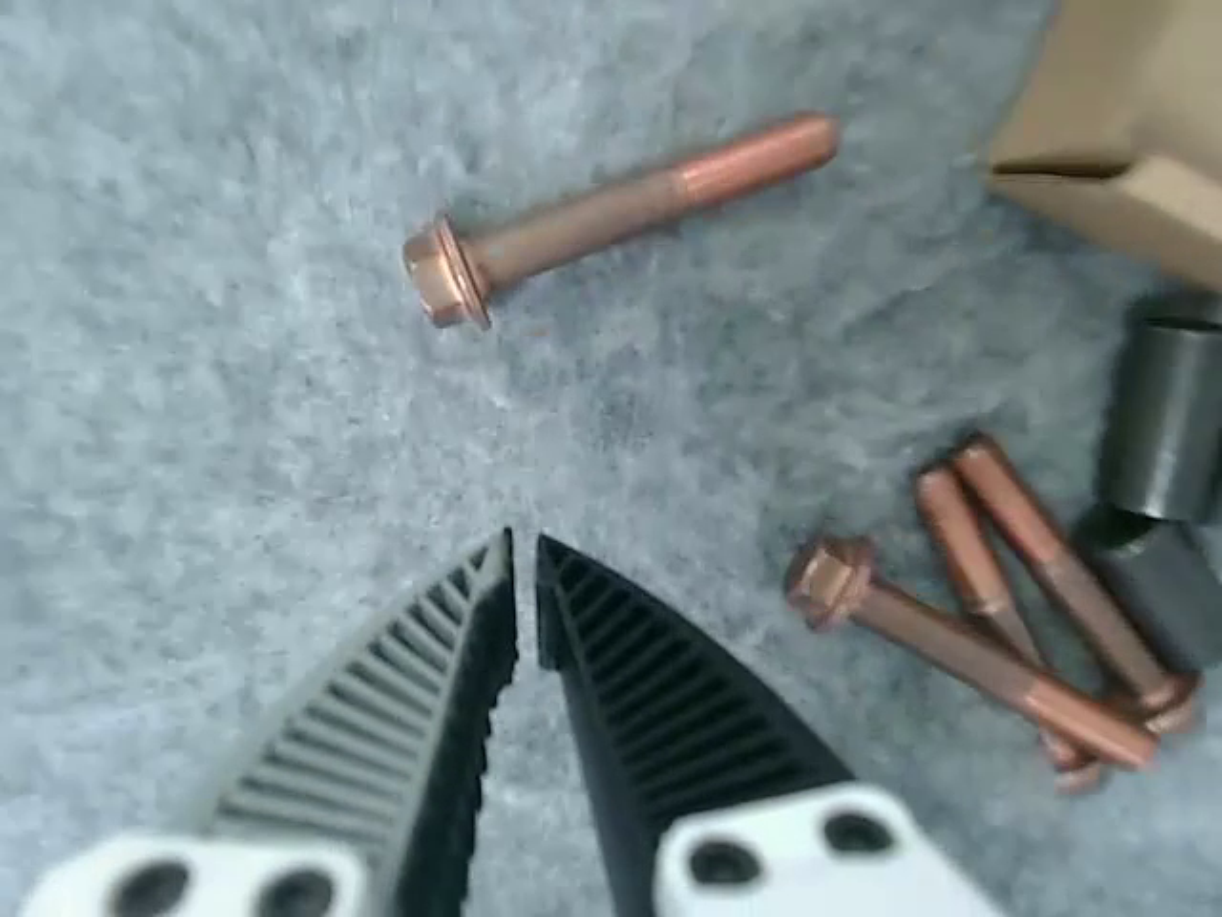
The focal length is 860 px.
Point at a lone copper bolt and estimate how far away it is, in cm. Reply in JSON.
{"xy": [611, 201], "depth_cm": 13.9}
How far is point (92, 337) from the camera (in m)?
0.15
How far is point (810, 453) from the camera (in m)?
0.16
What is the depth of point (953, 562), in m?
0.16
